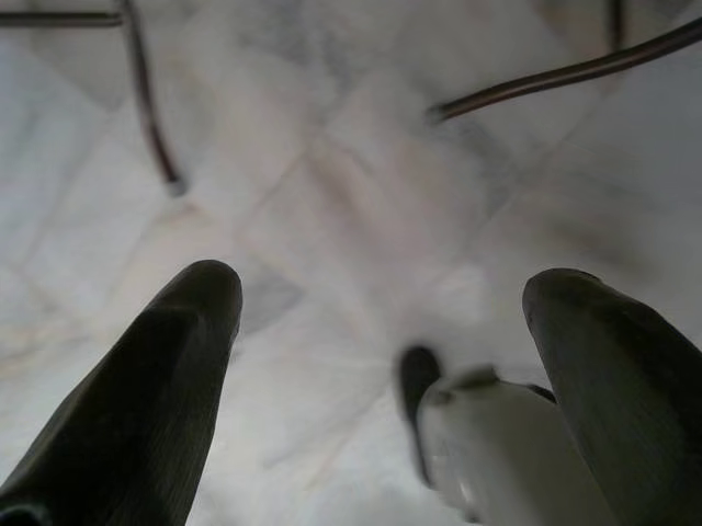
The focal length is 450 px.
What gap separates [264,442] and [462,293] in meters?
0.351

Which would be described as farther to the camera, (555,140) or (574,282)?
(555,140)

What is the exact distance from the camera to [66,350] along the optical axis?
66.3 centimetres

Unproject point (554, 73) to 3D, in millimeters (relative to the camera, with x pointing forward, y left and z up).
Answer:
(521, -235, 221)

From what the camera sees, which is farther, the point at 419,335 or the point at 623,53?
the point at 419,335

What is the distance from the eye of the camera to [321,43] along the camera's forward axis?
655mm

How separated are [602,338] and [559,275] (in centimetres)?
2.6

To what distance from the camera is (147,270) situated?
25.93 inches

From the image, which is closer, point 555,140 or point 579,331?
point 579,331

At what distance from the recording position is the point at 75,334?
26.09 inches

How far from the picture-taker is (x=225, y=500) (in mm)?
636

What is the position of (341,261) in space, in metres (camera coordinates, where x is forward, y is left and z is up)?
(0.638, 0.018, 0.001)

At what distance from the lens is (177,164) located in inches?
26.12

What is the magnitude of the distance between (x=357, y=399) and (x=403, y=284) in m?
0.174

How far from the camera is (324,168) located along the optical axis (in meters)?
0.646

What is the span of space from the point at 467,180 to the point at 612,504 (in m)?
0.596

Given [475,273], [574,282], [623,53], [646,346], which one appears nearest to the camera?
[646,346]

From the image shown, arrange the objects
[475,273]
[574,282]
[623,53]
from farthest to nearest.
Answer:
[475,273]
[623,53]
[574,282]

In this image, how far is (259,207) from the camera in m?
0.650

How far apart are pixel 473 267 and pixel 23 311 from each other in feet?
2.199

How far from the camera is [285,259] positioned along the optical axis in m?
0.644

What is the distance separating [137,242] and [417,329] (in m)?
0.430

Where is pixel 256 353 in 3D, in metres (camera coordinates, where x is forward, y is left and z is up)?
(0.641, 0.141, -0.131)
